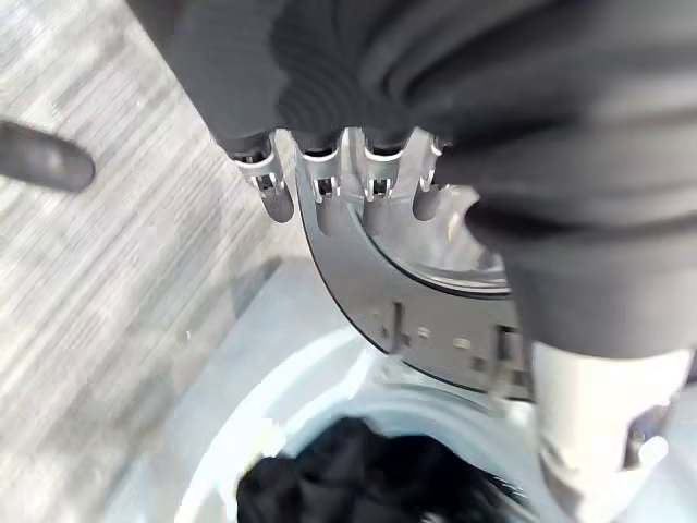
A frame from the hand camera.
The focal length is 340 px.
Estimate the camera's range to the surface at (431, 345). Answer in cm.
23.7

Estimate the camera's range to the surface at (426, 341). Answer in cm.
24.1

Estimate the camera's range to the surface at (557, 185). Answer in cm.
5.0

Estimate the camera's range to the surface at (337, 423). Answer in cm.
30.6

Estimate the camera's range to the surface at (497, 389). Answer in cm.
20.6

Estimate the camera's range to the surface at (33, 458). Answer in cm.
44.8

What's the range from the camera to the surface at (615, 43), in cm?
3.8

